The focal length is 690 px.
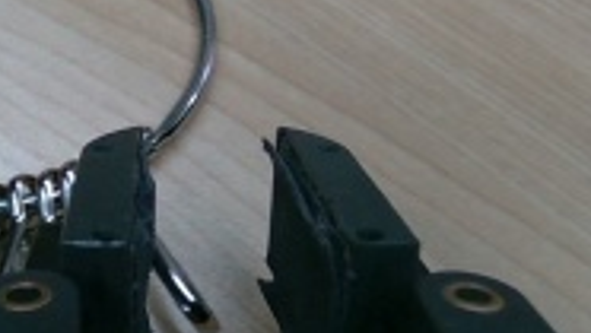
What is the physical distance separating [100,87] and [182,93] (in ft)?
0.056

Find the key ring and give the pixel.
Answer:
(4, 49)

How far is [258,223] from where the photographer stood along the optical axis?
13.1 cm

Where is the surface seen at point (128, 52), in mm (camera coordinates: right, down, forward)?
(-36, -25, 144)

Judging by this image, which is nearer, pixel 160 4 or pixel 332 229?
pixel 332 229

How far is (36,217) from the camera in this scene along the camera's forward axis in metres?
0.104

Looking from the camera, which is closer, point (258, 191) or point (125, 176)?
point (125, 176)

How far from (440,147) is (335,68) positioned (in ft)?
0.088

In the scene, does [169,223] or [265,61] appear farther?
[265,61]

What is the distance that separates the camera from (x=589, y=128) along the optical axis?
0.514 ft

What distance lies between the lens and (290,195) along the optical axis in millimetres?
90

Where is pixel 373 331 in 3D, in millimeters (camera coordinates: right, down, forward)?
(8, 18, 79)

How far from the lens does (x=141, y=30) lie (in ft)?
0.483

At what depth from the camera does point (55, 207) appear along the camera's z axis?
105mm

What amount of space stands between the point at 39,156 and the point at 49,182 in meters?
0.023

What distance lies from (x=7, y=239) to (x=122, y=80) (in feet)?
0.161

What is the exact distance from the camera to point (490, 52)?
162mm

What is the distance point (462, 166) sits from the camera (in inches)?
5.73
